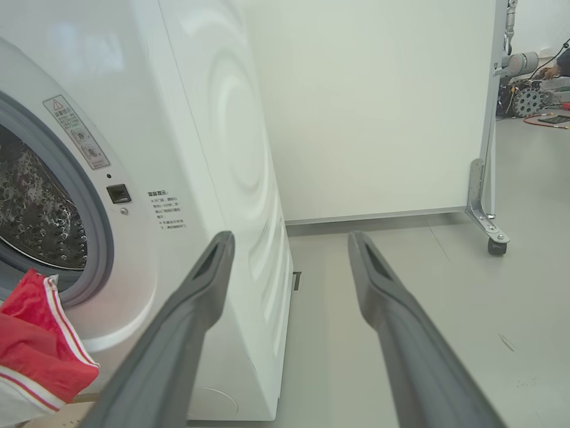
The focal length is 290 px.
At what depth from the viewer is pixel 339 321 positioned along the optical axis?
0.694m

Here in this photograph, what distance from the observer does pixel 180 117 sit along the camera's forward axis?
29.0 cm

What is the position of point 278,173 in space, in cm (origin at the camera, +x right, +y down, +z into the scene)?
(-2.2, -12.4, 92.5)

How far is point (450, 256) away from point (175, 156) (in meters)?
0.835

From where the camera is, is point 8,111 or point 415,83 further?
point 415,83

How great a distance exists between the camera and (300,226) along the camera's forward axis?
45.85 inches

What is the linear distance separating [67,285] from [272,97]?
667 millimetres

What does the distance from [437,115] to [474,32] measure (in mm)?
200

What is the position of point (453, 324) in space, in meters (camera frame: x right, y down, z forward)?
(0.377, 0.247, 0.633)

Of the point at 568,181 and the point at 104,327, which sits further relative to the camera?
the point at 568,181

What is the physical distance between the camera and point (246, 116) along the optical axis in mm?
538

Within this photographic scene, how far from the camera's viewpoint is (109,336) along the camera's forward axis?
0.419 m

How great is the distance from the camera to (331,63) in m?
0.788

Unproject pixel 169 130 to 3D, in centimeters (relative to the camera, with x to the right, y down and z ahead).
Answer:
(-10.8, -7.7, 27.5)

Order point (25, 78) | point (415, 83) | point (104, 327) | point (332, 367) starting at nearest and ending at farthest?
point (25, 78) < point (104, 327) < point (332, 367) < point (415, 83)

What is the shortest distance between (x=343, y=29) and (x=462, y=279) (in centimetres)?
70.5

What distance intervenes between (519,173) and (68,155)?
5.230ft

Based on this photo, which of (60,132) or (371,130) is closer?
(60,132)

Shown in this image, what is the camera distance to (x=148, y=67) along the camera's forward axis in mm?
256

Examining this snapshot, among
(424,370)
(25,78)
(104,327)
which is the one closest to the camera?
(424,370)

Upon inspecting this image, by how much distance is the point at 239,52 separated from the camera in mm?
548

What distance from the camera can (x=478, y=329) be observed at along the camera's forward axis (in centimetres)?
61.2

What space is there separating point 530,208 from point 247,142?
41.13 inches
